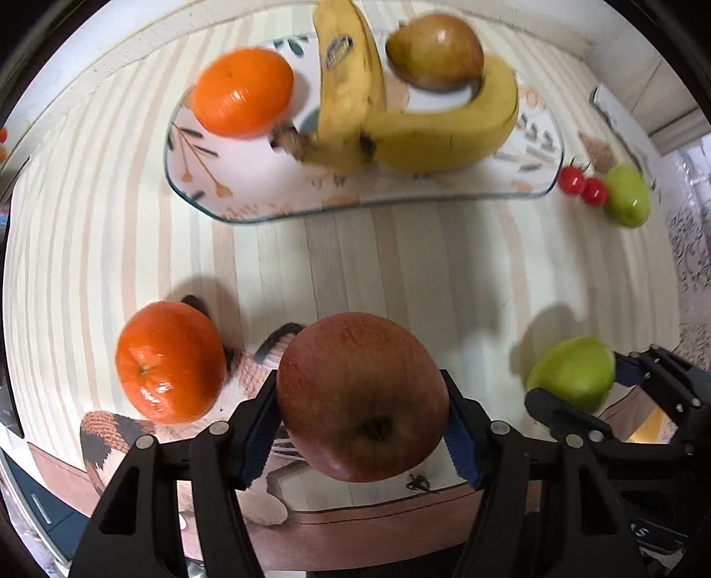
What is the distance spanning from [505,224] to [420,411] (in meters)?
0.149

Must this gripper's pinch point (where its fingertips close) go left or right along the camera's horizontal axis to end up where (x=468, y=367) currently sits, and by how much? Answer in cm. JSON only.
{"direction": "right", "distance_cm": 7.0}

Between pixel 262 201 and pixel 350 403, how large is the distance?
123mm

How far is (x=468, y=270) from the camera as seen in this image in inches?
6.37

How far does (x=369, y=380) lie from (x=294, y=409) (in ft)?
0.090

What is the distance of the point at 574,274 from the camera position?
0.560ft

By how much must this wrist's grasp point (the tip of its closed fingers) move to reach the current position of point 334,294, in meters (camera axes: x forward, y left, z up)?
(0.024, 0.013, 0.039)

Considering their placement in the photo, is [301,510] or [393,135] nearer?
[393,135]

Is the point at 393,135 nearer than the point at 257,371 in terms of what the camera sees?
Yes

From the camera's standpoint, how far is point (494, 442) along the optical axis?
6.7 cm

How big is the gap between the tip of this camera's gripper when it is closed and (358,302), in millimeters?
43

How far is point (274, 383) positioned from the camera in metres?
0.102

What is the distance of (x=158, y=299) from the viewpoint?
14.6 centimetres

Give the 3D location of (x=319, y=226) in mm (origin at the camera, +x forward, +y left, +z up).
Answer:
(155, 23, 44)

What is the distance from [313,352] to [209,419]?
0.369ft

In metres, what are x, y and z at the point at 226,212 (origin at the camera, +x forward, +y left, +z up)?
(0.139, 0.076, 0.052)

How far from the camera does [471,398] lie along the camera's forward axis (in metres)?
0.157

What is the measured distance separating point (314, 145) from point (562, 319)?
20.8cm

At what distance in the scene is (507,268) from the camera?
165mm

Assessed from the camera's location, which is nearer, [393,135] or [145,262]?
[393,135]

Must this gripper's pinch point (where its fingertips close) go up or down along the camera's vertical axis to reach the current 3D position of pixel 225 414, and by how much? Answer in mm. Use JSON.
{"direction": "down", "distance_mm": 35}

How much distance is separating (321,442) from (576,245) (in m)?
0.237

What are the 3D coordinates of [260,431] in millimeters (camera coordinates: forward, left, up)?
(79, 32, -43)

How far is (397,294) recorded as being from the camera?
15.7 centimetres

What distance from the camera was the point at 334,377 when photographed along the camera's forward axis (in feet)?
0.268
